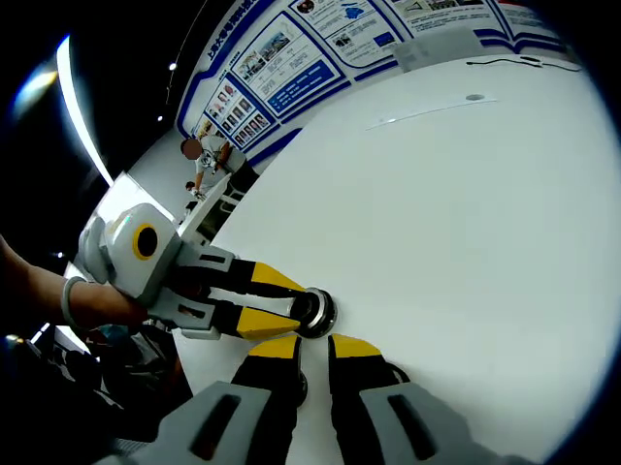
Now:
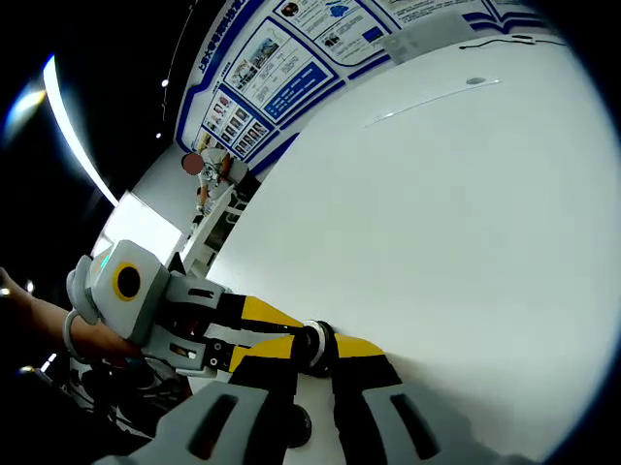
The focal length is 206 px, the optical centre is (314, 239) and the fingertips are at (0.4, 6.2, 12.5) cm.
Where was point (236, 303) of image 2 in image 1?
[246, 268]
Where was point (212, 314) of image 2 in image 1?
[223, 277]
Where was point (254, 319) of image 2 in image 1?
[263, 282]
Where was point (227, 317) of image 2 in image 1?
[237, 280]
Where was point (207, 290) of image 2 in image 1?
[218, 256]
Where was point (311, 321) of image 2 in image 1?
[313, 288]
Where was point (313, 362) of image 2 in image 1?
[311, 324]
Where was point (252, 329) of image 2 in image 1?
[259, 294]
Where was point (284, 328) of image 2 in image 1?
[289, 292]
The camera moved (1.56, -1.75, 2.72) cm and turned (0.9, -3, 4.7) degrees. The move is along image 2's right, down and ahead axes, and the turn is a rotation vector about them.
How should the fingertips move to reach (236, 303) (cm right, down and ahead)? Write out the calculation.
Same point in image 1: (246, 268)
Lens distortion: too large to triangulate
Depth ≈ 14.4 cm
Right of the camera ≈ -6.0 cm
Down from the camera ≈ 4.9 cm
From the fingertips = (right, down, depth) - fingertips = (-6.0, 4.9, 14.4) - (0.4, 6.2, 12.5) = (-6.4, -1.3, 1.9) cm
Would the fingertips close on that exact spot? no
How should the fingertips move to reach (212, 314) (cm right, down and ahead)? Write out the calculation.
Same point in image 1: (223, 277)
Lens distortion: too large to triangulate
Depth ≈ 14.3 cm
Right of the camera ≈ -8.1 cm
Down from the camera ≈ 6.0 cm
From the fingertips = (right, down, depth) - fingertips = (-8.1, 6.0, 14.3) - (0.4, 6.2, 12.5) = (-8.5, -0.2, 1.8) cm
Would the fingertips close on that exact spot? no
